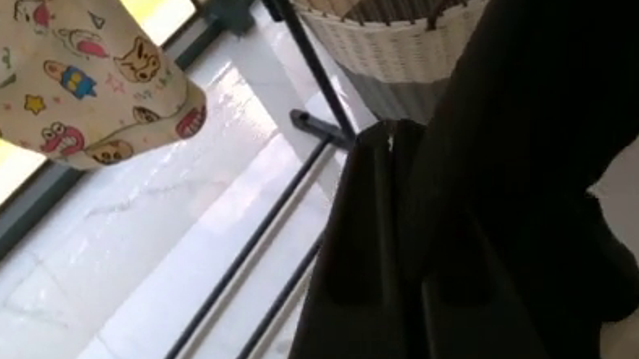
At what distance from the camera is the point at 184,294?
1116 millimetres

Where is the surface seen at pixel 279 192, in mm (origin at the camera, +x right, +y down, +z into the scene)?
(-84, 27, 1174)

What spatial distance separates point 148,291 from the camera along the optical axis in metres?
1.14

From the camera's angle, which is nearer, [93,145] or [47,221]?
[93,145]

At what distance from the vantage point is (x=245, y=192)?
3.935 ft

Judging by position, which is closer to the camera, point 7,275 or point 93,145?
point 93,145

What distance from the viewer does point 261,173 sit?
1.22 metres

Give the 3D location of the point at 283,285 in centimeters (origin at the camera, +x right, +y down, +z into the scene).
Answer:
(-7.0, 20.9, 107.1)

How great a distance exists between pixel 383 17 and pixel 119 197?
74.7 cm

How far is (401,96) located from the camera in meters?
0.92

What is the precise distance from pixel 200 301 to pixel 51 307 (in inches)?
13.68

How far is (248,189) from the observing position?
1.20 m

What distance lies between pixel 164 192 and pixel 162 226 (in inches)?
3.54

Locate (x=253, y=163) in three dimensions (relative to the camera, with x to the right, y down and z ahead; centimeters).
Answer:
(-14.8, -3.9, 123.6)

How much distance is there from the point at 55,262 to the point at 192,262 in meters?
0.34

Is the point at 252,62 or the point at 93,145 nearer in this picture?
the point at 93,145

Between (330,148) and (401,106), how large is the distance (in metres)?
0.29

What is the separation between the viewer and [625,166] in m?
1.00

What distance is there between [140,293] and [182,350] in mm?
164

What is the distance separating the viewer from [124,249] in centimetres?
120.8

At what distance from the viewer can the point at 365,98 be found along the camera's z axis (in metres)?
1.03
